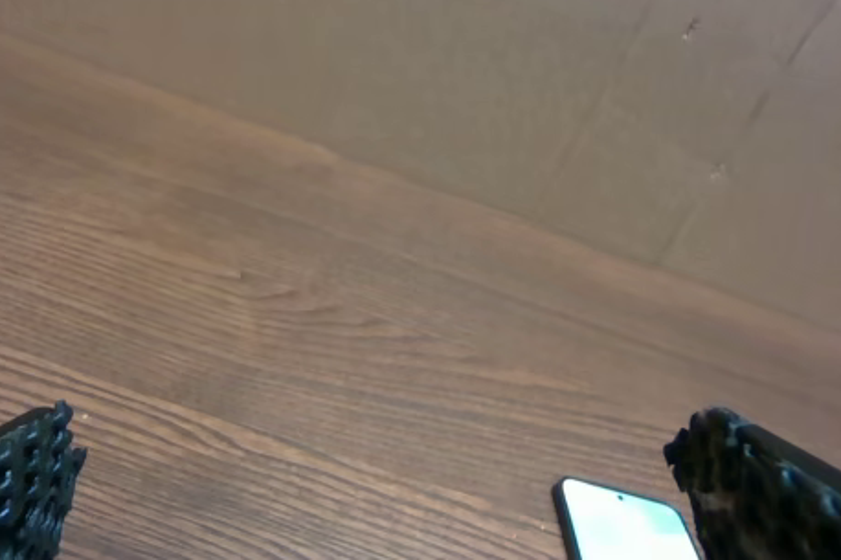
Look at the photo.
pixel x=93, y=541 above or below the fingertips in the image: below
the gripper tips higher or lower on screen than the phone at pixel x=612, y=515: higher
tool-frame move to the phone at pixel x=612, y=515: right 13.6 cm, down 20.6 cm, forward 14.8 cm
